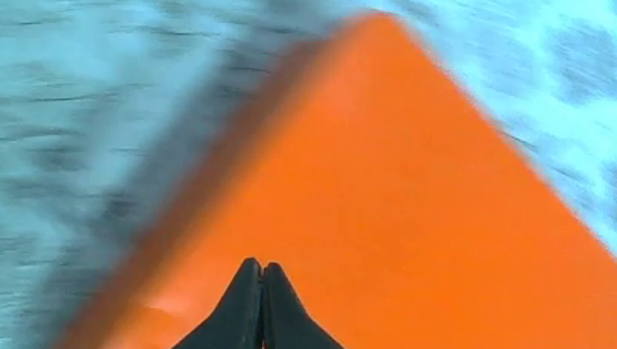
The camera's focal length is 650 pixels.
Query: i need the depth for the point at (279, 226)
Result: approximately 8.9 inches
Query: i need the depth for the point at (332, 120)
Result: approximately 9.2 inches
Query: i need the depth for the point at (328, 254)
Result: approximately 9.2 inches
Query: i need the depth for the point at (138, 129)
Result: approximately 10.5 inches
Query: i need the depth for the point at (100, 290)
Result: approximately 10.2 inches
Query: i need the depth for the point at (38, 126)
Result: approximately 9.8 inches
